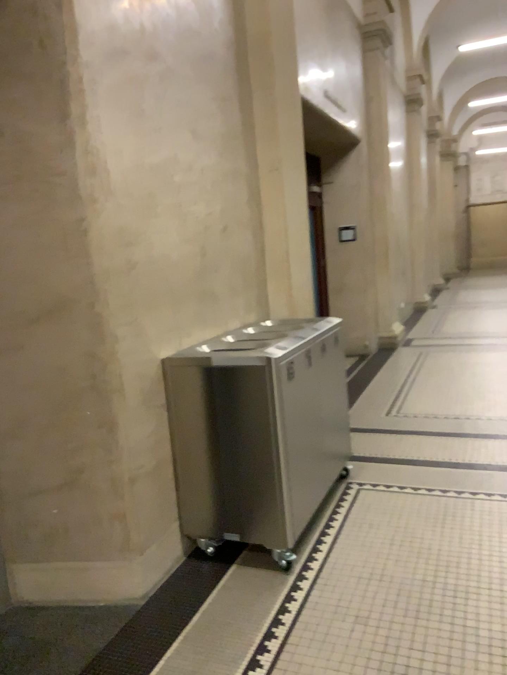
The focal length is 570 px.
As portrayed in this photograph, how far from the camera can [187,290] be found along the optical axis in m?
2.93

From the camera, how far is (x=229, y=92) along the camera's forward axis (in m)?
3.47

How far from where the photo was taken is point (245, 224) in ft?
12.0

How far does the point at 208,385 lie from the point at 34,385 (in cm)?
75

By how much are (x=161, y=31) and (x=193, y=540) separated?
2491 mm

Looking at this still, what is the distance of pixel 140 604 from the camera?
2434mm

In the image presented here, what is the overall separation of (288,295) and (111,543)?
85.4 inches

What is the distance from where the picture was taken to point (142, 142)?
256cm

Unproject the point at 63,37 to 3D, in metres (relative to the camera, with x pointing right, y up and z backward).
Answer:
(-0.72, 1.13, -2.14)

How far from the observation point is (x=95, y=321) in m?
2.29

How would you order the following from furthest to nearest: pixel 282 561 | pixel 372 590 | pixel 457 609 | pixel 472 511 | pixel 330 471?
pixel 330 471
pixel 472 511
pixel 282 561
pixel 372 590
pixel 457 609

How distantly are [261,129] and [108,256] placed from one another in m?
1.89

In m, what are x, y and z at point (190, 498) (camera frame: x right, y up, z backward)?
(-0.32, -0.81, -2.80)

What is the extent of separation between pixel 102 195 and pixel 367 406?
3.32 metres

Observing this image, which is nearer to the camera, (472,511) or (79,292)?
(79,292)

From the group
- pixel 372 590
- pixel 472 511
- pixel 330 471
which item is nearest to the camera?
pixel 372 590

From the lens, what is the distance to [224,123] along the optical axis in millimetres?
3389

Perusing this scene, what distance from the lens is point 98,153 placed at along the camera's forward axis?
2.26m

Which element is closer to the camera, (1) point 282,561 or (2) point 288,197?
(1) point 282,561

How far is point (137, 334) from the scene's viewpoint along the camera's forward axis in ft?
8.21

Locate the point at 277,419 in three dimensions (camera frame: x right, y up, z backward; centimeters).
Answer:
(10, -37, -251)

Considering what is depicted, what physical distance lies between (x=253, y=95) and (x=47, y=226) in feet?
6.62

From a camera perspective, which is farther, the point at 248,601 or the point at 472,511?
the point at 472,511
